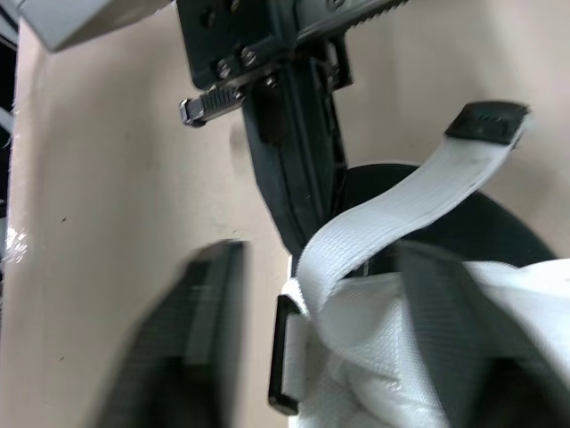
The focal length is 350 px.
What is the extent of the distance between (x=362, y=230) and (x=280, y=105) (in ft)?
0.15

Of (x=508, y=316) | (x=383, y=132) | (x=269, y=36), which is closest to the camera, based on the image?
(x=508, y=316)

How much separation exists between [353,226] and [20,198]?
8.43 inches

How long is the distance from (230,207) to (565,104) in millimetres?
174

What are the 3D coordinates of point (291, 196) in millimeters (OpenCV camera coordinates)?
(2, -6, 113)

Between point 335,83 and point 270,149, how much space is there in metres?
0.04

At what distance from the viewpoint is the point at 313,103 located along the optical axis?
10.8 cm

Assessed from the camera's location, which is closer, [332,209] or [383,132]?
[332,209]

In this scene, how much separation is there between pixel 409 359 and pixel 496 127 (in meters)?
0.08

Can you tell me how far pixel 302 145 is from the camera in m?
0.11

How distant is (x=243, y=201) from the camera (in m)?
0.19

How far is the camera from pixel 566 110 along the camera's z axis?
164mm

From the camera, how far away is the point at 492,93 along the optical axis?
0.574 ft

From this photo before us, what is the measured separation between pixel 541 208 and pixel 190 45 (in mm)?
154

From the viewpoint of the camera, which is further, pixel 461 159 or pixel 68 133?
pixel 68 133

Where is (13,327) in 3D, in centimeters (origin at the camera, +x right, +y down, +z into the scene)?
(-14.9, 6.3, 18.8)

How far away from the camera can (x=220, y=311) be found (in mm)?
68

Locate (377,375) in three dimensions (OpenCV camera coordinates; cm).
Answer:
(2.6, 4.5, 9.6)

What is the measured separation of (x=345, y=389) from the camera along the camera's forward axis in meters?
0.10

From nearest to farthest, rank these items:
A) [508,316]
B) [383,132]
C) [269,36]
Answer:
[508,316] < [269,36] < [383,132]

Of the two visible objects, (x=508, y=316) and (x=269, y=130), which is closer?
(x=508, y=316)

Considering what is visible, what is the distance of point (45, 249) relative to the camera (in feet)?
0.68

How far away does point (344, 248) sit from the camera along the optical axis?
0.10 metres
